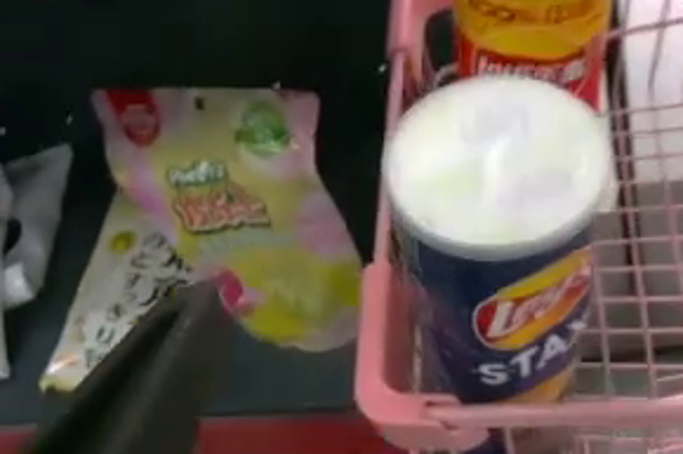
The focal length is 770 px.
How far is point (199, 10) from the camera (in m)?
0.627
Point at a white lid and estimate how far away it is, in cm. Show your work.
Location: (498, 147)
Opposite edges: (385, 167), (608, 167)
Size in pixels = 608 - 385 = 223 px
Real size ~ 6.7 cm
Depth = focal length * real size / size in pixels = 770 * 6.7 / 223 = 23.1 cm
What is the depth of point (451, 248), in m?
0.227
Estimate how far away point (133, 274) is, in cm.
64.8
